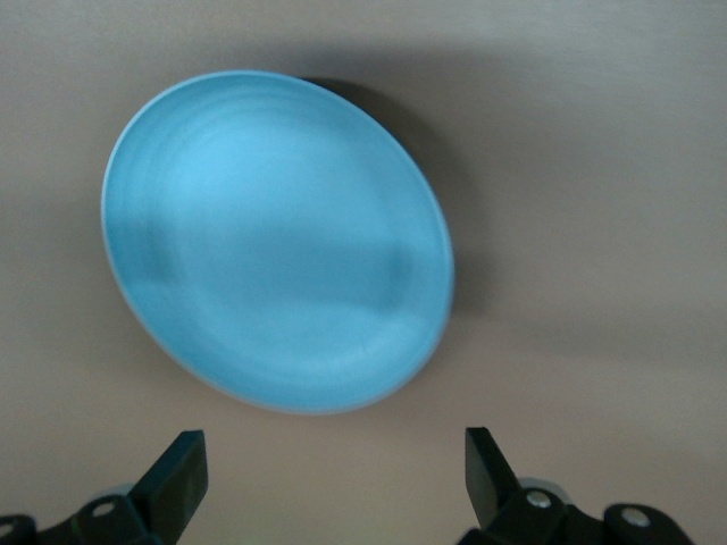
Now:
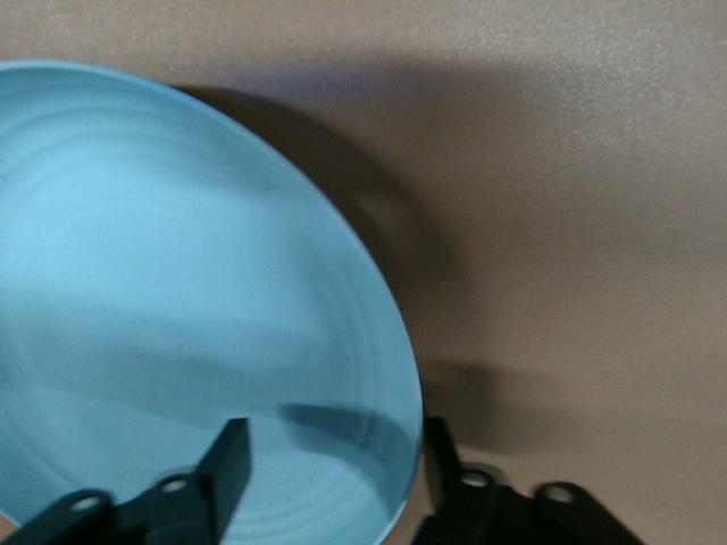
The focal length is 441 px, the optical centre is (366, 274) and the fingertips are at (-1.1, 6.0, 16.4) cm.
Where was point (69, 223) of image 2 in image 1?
[227, 168]
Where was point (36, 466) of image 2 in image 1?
[197, 335]
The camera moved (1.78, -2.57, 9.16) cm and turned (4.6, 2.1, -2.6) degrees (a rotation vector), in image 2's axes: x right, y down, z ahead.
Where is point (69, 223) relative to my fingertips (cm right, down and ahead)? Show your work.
In image 1: (227, 168)
Lens distortion: small
With the camera's turn undone = (227, 168) rotated by (-4.6, -2.1, 2.6) degrees = (216, 197)
Disparity in x = 216 - 69 = 147 px
Pixels from centre = 216 - 366 = -150 px
Depth = (focal length * move right - pixels from centre * move ahead) / disparity = (441 * 1.78 - (-150) * 9.16) / 147 = (784.98 - (-1374)) / 147 = 2158.98 / 147 = 14.7 cm
Right of the camera = (x - centre x) * depth / focal length = (69 - 366) * 14.7 / 441 = -9.9 cm
Down from the camera = (y - centre y) * depth / focal length = (223 - 274) * 14.7 / 441 = -1.7 cm
Offset = (right, down, depth) - fingertips = (-9.9, -1.7, 14.7) - (-1.1, 6.0, 16.4) = (-8.8, -7.7, -1.7) cm
Between the fingers? no
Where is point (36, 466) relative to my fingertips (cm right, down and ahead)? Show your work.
In image 1: (197, 335)
Lens distortion: small
With the camera's turn undone = (197, 335) rotated by (-4.6, -2.1, 2.6) degrees = (172, 364)
Disparity in x = 172 - 36 = 136 px
Pixels from centre = 172 - 366 = -194 px
Depth = (focal length * move right - pixels from centre * move ahead) / disparity = (441 * 1.78 - (-194) * 9.16) / 136 = (784.98 - (-1777.04)) / 136 = 2562.02 / 136 = 18.8 cm
Right of the camera ≈ -14.2 cm
Down from the camera ≈ 8.3 cm
Offset = (right, down, depth) - fingertips = (-14.2, 8.3, 18.8) - (-1.1, 6.0, 16.4) = (-13.1, 2.3, 2.4) cm
Between the fingers? no
